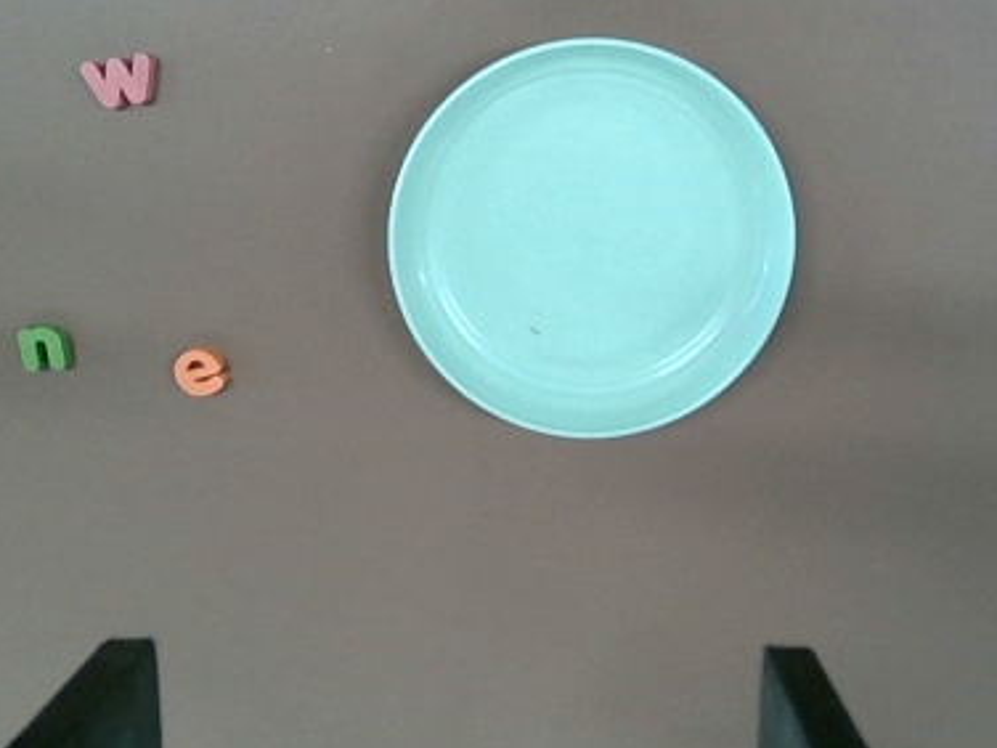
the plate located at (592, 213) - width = 20 centimetres
